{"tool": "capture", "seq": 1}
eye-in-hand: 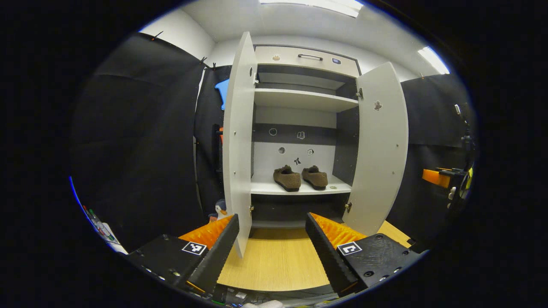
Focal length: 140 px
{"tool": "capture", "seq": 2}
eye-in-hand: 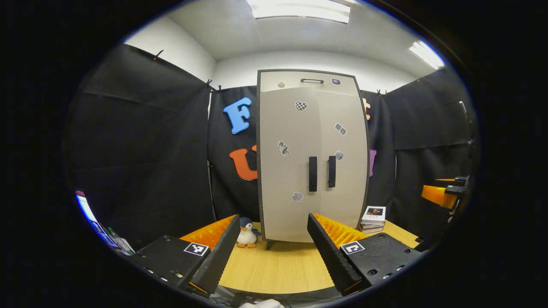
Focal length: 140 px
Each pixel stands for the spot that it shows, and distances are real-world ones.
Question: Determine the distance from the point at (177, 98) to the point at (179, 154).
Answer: 43.5 cm

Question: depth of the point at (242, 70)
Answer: 142.8 cm

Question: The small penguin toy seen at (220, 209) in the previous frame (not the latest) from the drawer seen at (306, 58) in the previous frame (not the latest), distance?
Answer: 89.8 cm

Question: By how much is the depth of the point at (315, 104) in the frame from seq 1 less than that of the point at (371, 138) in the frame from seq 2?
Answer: 43.2 cm

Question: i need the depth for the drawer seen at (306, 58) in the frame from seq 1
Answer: 42.5 cm

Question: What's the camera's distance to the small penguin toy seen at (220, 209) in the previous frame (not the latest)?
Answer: 60.5 cm

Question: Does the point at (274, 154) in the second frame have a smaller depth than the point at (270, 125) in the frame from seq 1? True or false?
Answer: true

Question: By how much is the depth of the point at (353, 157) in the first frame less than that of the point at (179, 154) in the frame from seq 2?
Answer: 19.7 cm

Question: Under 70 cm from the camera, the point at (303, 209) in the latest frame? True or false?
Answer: true

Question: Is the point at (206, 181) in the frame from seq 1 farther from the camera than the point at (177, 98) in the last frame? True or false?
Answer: true

